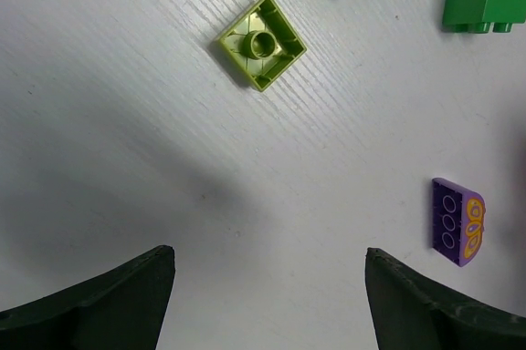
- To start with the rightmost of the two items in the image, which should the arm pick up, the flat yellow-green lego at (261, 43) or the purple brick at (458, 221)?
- the purple brick
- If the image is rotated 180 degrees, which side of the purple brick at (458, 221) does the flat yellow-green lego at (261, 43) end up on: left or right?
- right
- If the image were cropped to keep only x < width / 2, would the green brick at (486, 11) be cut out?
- yes
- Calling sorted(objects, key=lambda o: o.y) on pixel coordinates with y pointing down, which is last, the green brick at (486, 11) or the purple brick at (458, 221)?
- the purple brick
